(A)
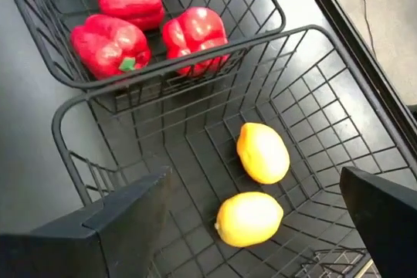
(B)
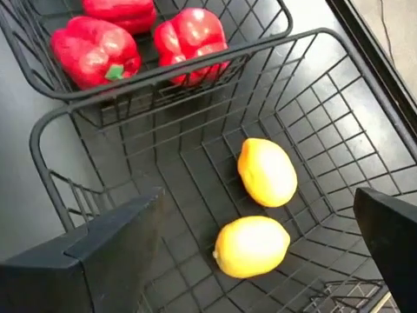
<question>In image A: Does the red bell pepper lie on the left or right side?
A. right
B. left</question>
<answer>B</answer>
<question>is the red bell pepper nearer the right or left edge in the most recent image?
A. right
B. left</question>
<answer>B</answer>
